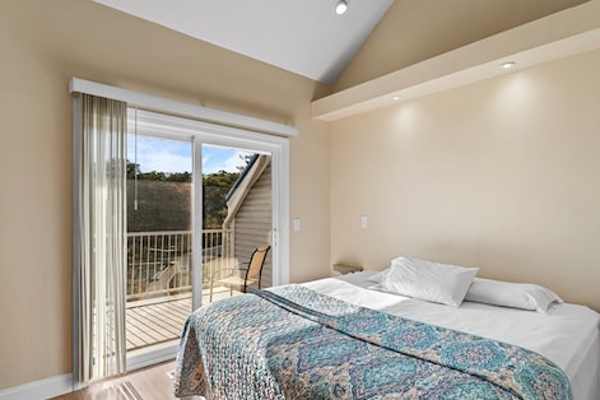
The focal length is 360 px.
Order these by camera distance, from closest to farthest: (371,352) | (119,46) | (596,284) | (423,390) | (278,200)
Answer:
(423,390)
(371,352)
(596,284)
(119,46)
(278,200)

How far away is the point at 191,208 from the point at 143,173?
505 millimetres

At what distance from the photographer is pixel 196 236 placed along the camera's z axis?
3305 mm

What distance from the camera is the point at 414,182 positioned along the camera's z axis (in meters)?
3.52

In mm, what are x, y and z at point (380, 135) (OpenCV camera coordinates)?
(858, -680, 3851)

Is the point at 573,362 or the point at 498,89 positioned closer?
the point at 573,362

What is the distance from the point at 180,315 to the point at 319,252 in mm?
1713

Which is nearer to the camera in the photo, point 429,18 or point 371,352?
point 371,352

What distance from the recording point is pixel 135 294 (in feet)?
9.95

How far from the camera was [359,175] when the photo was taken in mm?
4071

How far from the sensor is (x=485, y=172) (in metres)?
3.00

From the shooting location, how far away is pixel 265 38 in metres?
3.53

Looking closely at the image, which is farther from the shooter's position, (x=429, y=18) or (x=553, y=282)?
(x=429, y=18)

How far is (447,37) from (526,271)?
6.93ft

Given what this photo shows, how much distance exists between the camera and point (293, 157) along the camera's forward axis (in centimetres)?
405

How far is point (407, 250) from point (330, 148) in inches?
62.6

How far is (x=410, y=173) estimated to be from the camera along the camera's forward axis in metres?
3.56

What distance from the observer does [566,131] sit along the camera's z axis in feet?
8.44

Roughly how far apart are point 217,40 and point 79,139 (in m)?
1.50

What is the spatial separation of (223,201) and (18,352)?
1.89m

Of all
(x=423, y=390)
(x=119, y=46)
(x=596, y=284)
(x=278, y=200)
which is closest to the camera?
(x=423, y=390)

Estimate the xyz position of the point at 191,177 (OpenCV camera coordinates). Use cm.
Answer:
(-99, -20, 333)

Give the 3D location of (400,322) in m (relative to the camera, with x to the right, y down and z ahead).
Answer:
(0.55, 0.68, 1.95)
